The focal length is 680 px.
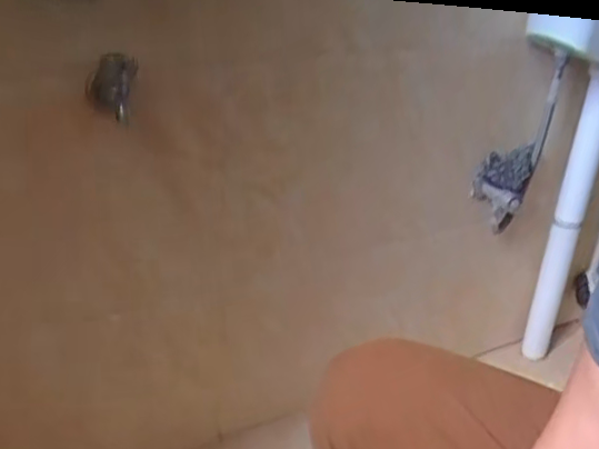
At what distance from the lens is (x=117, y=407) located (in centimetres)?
92.9

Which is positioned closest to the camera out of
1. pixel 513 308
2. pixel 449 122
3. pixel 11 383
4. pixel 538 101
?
pixel 11 383

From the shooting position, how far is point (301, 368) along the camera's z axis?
3.562 feet

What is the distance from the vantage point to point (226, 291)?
35.86 inches

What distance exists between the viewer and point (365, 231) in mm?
1039

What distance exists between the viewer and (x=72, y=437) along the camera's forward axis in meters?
0.919

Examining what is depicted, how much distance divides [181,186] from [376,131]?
292 mm

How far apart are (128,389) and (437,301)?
0.571 meters

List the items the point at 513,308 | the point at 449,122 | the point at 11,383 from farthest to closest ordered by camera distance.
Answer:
the point at 513,308 → the point at 449,122 → the point at 11,383

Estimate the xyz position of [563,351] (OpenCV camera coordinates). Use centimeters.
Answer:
(51.5, 24.8, 132.5)

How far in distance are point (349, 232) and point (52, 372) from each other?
45.5cm

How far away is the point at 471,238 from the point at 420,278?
0.400 ft

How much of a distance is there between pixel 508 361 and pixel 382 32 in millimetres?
776

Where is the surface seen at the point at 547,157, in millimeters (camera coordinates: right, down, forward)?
(427, -116, 1173)

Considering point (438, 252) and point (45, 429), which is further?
point (438, 252)

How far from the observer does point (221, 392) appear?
3.328ft

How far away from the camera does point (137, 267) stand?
0.821m

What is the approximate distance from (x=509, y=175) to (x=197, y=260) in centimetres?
53.2

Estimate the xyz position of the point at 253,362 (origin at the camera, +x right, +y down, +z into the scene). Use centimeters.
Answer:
(-6.9, 20.9, 102.5)

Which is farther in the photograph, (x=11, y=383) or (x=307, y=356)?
(x=307, y=356)

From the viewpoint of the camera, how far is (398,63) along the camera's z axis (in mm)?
921

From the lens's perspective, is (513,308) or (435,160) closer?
(435,160)

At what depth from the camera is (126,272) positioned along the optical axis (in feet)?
2.683
